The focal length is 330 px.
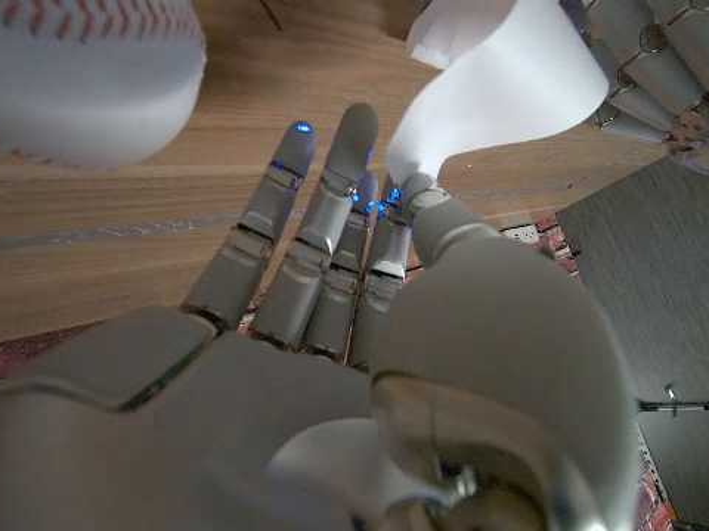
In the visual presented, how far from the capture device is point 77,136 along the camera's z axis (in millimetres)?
90

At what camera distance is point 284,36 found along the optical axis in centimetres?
16.3

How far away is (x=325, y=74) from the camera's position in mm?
193

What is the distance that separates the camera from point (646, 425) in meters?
1.740

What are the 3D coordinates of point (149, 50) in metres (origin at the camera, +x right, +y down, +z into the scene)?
(-0.053, -0.051, 0.087)

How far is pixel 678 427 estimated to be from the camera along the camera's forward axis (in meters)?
1.629

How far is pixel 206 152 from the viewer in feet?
0.720

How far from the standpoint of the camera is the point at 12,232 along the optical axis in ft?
0.753

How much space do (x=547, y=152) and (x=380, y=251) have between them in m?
0.406

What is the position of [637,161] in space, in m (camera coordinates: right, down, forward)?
(0.548, -0.186, 0.632)

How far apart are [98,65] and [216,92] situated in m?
0.107

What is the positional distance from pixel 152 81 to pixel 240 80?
0.320ft

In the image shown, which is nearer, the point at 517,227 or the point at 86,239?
the point at 86,239

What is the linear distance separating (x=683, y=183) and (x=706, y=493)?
142.4 centimetres

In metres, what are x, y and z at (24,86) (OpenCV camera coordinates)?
(-0.074, -0.037, 0.077)

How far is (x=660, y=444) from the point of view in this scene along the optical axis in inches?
66.92

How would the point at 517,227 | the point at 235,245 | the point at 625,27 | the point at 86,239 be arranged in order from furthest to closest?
the point at 517,227, the point at 86,239, the point at 625,27, the point at 235,245

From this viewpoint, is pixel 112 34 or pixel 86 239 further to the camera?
pixel 86 239

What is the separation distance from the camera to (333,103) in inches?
8.54

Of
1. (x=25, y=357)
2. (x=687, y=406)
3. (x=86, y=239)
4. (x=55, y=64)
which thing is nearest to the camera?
(x=55, y=64)

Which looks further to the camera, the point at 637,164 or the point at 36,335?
the point at 637,164

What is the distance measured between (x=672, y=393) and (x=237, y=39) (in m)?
2.357

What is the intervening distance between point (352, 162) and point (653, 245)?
2.131m
